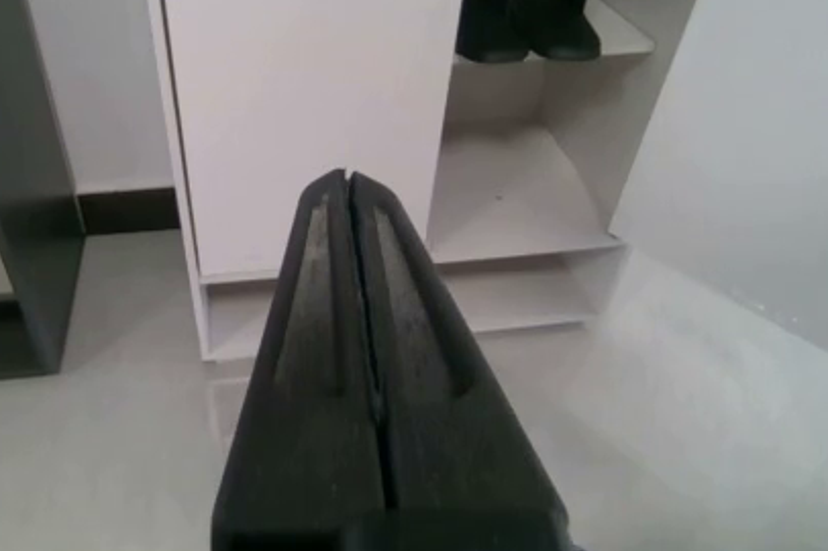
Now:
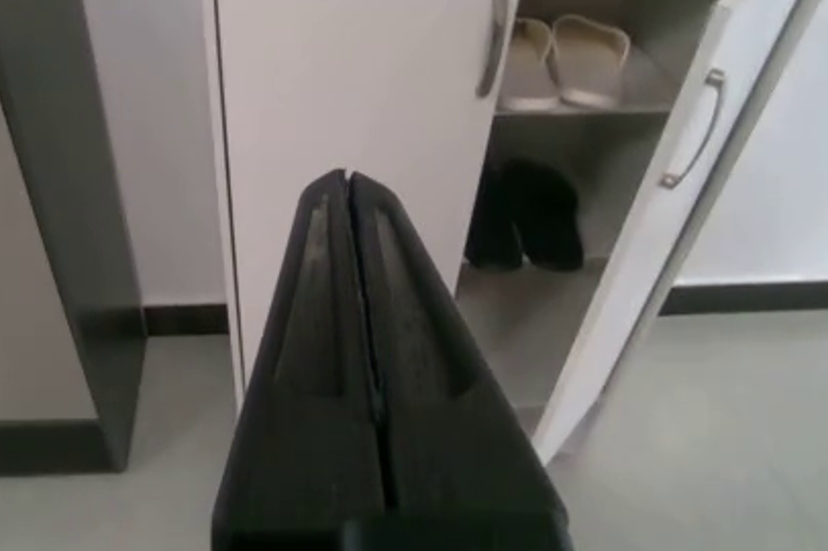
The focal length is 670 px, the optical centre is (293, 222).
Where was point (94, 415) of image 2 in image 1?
[8, 289]
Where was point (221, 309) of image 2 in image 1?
[170, 195]
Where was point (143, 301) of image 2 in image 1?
[77, 188]
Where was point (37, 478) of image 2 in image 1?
out of view
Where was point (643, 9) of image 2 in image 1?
out of view
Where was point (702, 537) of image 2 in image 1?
[754, 407]
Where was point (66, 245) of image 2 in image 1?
out of view
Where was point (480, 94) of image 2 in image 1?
out of view
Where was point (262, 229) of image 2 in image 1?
out of view
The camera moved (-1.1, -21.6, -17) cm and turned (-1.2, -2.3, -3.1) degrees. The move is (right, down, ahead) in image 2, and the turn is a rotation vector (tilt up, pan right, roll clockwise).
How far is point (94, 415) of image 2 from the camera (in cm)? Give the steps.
In image 1: (8, 289)
Lens distortion: small
Without the rotation = (8, 289) rotated by (1.2, 2.3, 3.1) degrees = (37, 259)
Parallax in y = 259 − 415 = -156 px
Pixels from centre = 259 − 222 = 37 px
Depth = (focal length × move down − pixels from centre × move ahead) / parallax = (670 × (-21.6) − 37 × (-17)) / (-156) = (-14472 − (-629)) / (-156) = -13843 / (-156) = 88.7 cm
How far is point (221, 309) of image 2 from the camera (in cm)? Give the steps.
In image 1: (170, 195)
Lens distortion: small
Without the rotation = (170, 195) rotated by (1.2, 2.3, 3.1) degrees = (199, 175)
Parallax in y = 175 − 309 = -134 px
Pixels from centre = 175 − 222 = -47 px
Depth = (focal length × move down − pixels from centre × move ahead) / parallax = (670 × (-21.6) − (-47) × (-17)) / (-134) = (-14472 − 799) / (-134) = -15271 / (-134) = 114.0 cm
